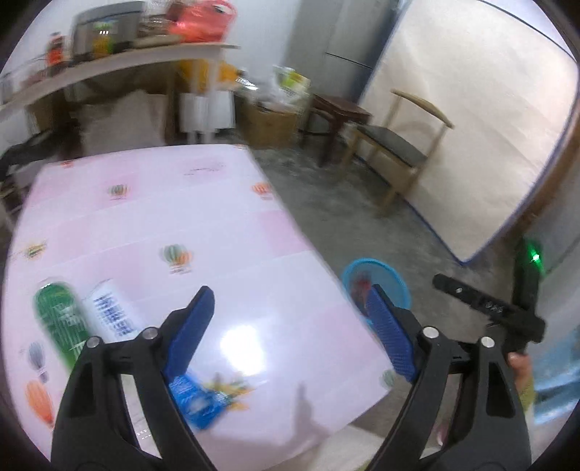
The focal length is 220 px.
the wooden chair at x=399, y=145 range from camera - 107.7 centimetres.
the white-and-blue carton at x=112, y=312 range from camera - 19.9 centimetres.
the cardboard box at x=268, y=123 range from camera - 132.4 centimetres.
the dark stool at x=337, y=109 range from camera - 117.4 centimetres.
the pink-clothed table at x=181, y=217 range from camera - 33.4 centimetres.
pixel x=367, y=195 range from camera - 138.7 centimetres.
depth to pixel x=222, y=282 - 28.2 centimetres.
